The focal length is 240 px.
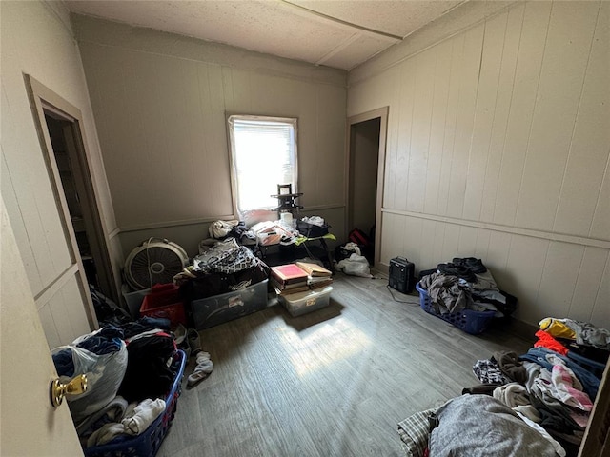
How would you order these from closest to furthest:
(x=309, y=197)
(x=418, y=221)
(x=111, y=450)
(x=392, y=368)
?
(x=111, y=450) → (x=392, y=368) → (x=418, y=221) → (x=309, y=197)

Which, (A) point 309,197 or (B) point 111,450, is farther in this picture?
(A) point 309,197

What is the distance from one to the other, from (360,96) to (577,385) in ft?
11.1

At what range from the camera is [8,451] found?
42cm

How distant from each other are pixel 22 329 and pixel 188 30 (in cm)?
291

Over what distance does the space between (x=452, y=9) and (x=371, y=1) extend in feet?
2.48

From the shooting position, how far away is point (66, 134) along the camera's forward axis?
1.90 metres

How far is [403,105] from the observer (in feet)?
8.95

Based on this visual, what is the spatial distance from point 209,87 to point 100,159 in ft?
4.32

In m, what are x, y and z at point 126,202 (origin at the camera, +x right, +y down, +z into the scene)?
(-1.84, -0.27, 2.48)

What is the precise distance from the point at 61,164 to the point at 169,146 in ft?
3.03

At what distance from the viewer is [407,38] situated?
2549 millimetres

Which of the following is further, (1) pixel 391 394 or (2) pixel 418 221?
(2) pixel 418 221

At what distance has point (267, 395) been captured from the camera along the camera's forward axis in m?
1.52

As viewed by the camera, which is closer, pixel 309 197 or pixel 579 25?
pixel 579 25

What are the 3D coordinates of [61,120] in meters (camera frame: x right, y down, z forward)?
(-1.82, -0.81, 1.80)

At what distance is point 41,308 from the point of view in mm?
1126

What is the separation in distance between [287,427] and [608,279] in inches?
87.8

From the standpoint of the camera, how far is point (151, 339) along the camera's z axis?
1389 mm

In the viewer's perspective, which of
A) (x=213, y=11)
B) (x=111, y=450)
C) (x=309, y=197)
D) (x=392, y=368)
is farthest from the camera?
(x=309, y=197)

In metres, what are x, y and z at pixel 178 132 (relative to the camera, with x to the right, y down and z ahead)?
(-1.36, -1.03, 2.59)

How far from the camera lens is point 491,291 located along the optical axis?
6.62ft

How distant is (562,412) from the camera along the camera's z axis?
1.17 m
